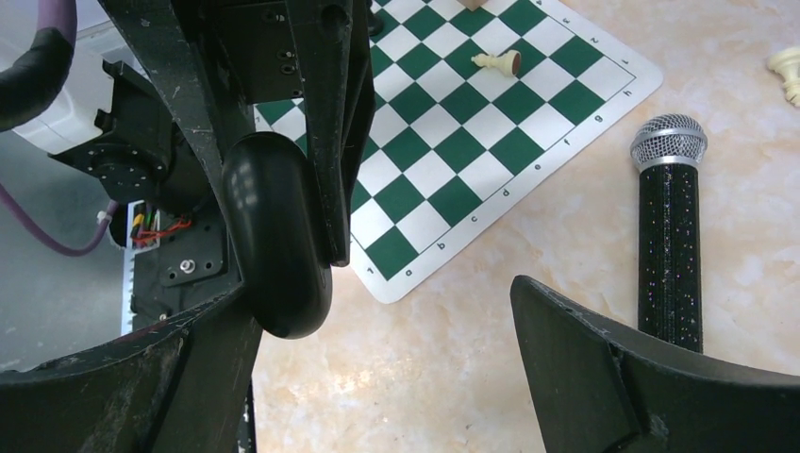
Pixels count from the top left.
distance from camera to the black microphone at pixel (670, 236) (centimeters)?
Its depth is about 29.3cm.
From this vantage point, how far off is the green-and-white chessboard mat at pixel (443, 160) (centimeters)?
The camera is 38.8cm from the green-and-white chessboard mat at pixel (443, 160).
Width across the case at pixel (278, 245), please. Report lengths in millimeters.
28mm
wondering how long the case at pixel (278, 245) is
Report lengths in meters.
around 0.066m
